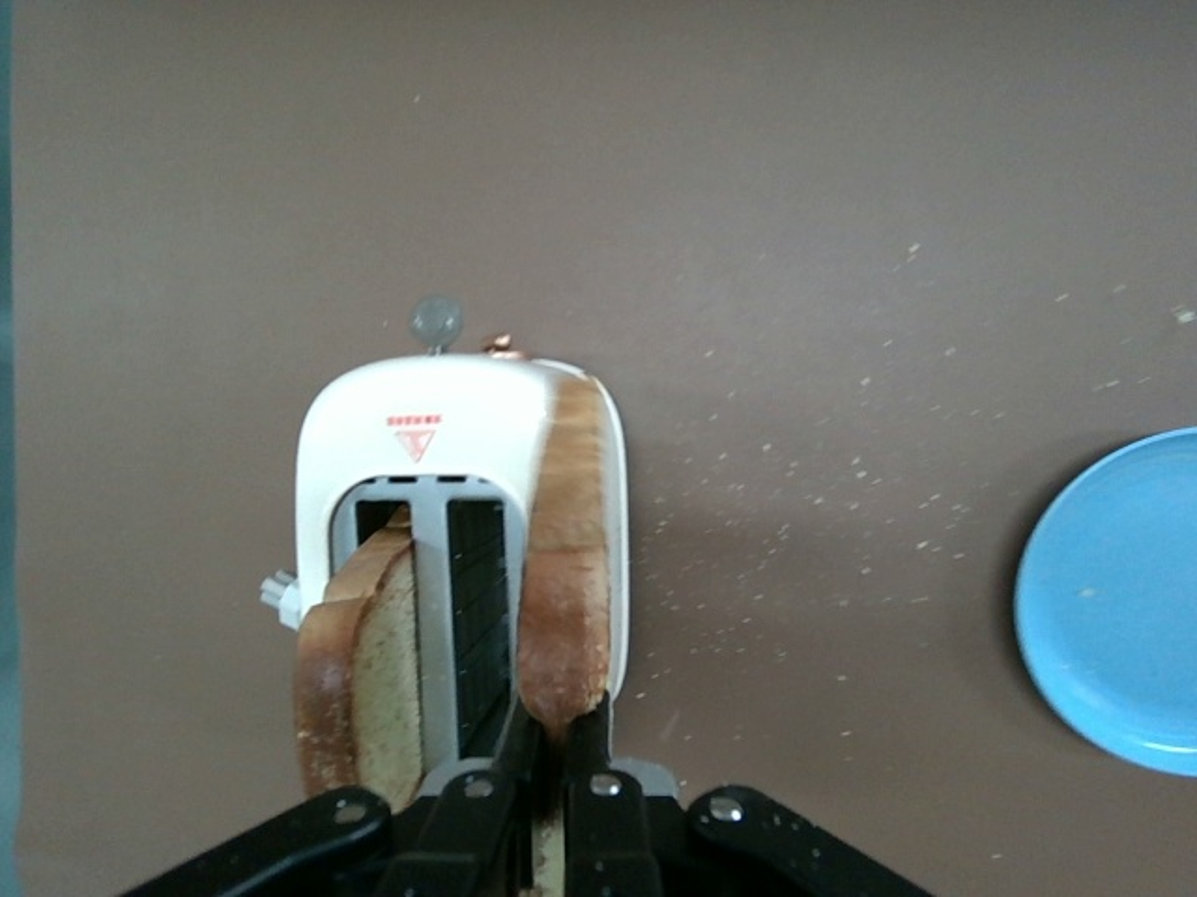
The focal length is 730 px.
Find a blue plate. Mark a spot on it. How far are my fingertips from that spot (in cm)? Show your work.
Where the fingertips would meet: pixel (559, 730), depth ≈ 16.4 cm
Blue plate: pixel (1108, 574), depth ≈ 41.6 cm
Forward = object depth − fingertip depth = 41.6 − 16.4 = 25.2 cm
Right of the fingertips ≈ 30.2 cm
Down from the fingertips ≈ 0.6 cm
Straight-line distance = √(forward² + right² + down²) = √(25.2² + 30.2² + 0.6²) = 39.3 cm
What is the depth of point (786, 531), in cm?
44.8
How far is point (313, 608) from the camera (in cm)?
25.4
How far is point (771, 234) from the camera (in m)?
0.43
